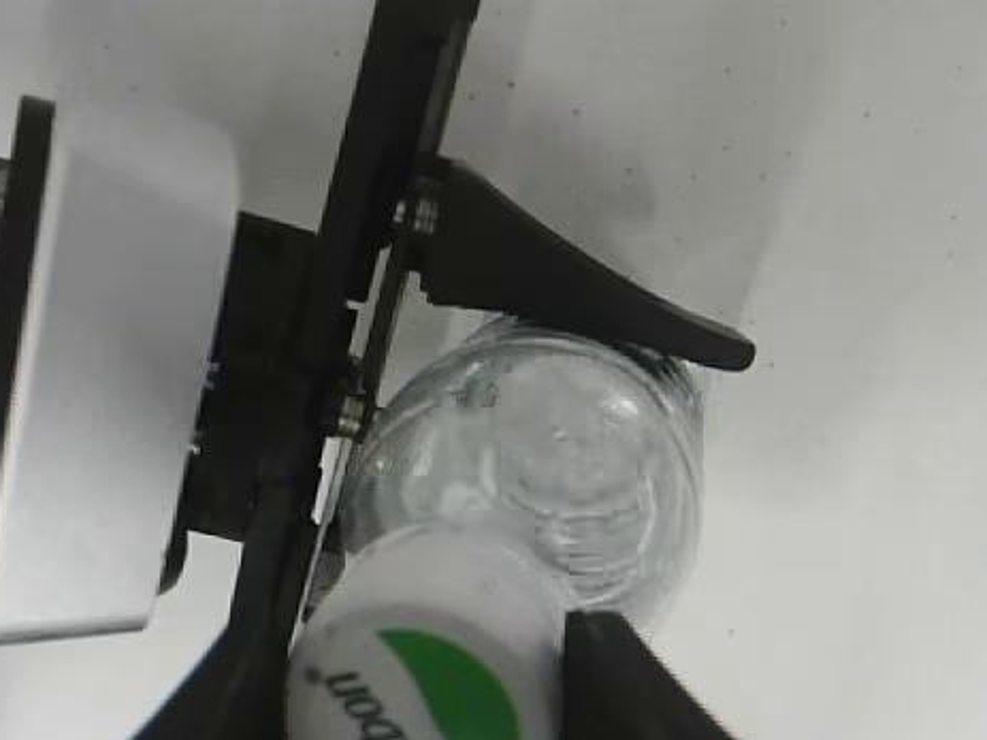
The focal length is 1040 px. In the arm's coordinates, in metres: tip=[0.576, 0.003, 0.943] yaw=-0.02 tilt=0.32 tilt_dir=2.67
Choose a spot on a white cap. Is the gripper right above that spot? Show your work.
White cap: pixel (423, 721)
Spot straight below the gripper: (428, 690)
Gap right in the picture: about 0.002 m
Gap up in the picture: about 0.000 m
Picture right, in the arm's axes = (cos(yaw), sin(yaw)) = (cos(-0.02), sin(-0.02)) = (1.000, -0.020)
Picture up, in the arm's axes = (-sin(yaw), cos(yaw)) = (0.020, 1.000)
Move = gap right * picture right + gap up * picture up = 0.002 * (1.000, -0.020) + 0.000 * (0.020, 1.000) = (0.002, 0.000) m
Target = tip + move = (0.576, 0.003) + (0.002, 0.000) = (0.578, 0.003) m
Distance to move = sqrt(0.002^2 + 0.000^2) = 0.002 m
Lined up (within 0.02 m)? 0.002 < 0.02, so yes
